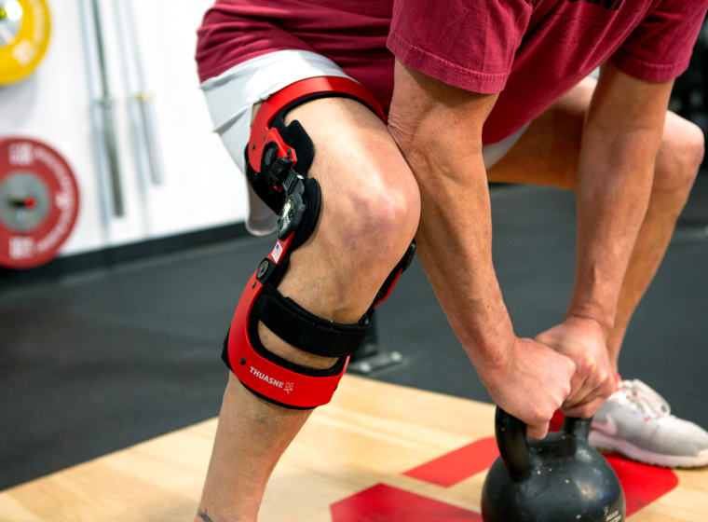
Q1. what length is the knee brace located at column 294, row 228
A1. 0.370 meters

Q2. Verify: width of the knee brace located at column 294, row 228 > 0.1 meters? Write 1 for yes and 0 for no.
A2. 1

Q3. How far does the camera sit from the knee brace located at column 294, row 228?
A3. 1.167 meters

